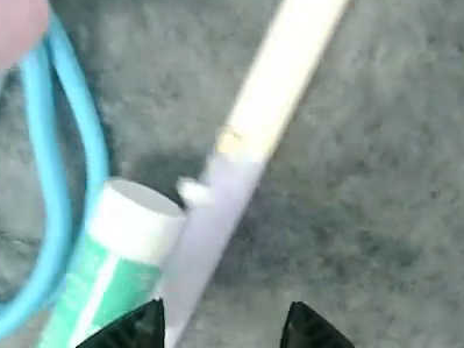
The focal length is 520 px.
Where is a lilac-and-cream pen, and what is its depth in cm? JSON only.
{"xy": [213, 219], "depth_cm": 13.4}
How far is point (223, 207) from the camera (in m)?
0.133
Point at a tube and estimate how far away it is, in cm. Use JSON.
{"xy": [97, 278], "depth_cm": 12.3}
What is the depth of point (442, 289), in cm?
13.7
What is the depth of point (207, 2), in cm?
12.1
